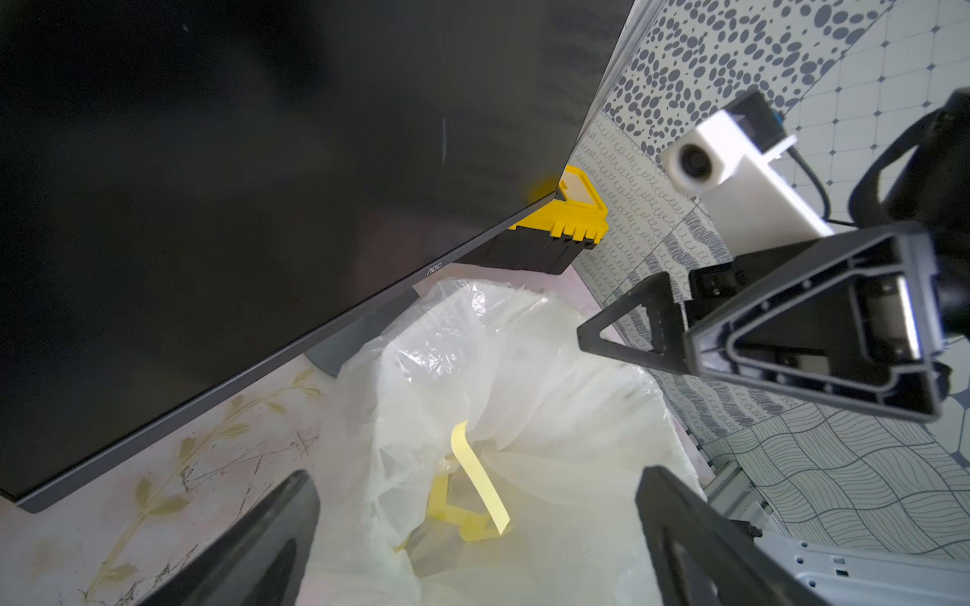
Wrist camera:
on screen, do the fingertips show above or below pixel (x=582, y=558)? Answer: above
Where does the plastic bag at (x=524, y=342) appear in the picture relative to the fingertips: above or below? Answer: above
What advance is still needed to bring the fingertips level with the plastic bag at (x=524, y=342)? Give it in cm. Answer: 18.2
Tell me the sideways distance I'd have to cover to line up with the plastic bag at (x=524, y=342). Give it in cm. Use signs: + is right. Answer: +3.9
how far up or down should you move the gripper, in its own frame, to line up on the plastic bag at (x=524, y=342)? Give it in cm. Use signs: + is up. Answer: -7.7
